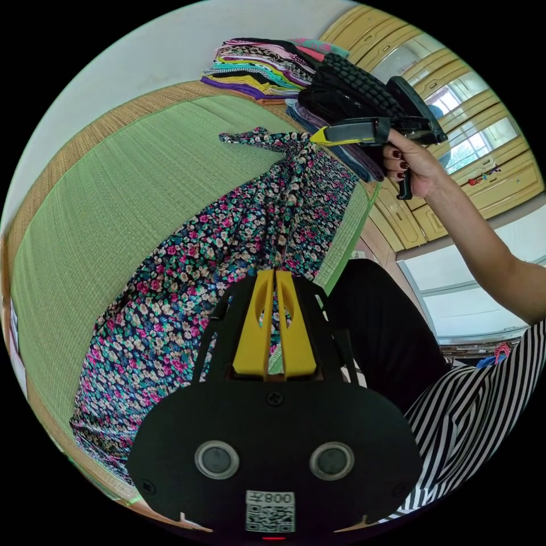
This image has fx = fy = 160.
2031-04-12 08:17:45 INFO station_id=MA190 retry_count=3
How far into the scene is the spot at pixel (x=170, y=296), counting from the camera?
about 24.3 centimetres
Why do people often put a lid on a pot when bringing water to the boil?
The lid traps heat and steam, so the water boils faster.
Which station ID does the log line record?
MA190
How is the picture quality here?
Fairly sharp and well lit, with strong fisheye distortion.
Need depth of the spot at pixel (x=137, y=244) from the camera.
about 24.8 centimetres
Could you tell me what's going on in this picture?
A dark floral piece of fabric is spread on a green woven mat while someone in black and white stripes holds part of it with a yellow-tipped gripper, near a stack of folded cloth.
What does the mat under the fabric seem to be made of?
It looks like it is made of woven straw or a similar fibre.
